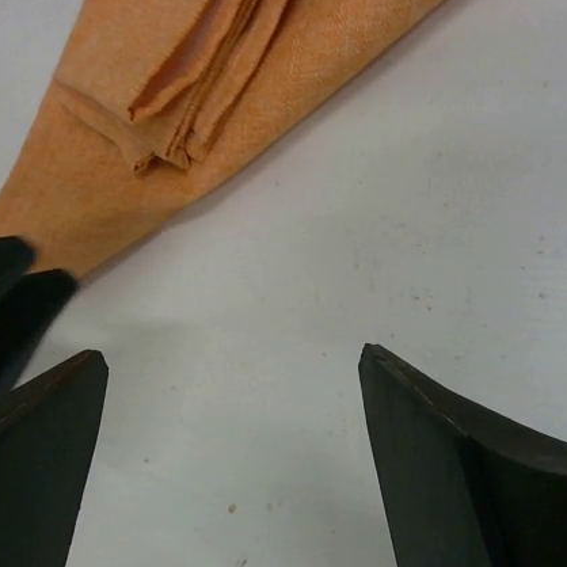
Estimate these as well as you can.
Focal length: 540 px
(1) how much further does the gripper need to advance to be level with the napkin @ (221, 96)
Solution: 7.0 inches.
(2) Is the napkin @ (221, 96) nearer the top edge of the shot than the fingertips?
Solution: Yes.
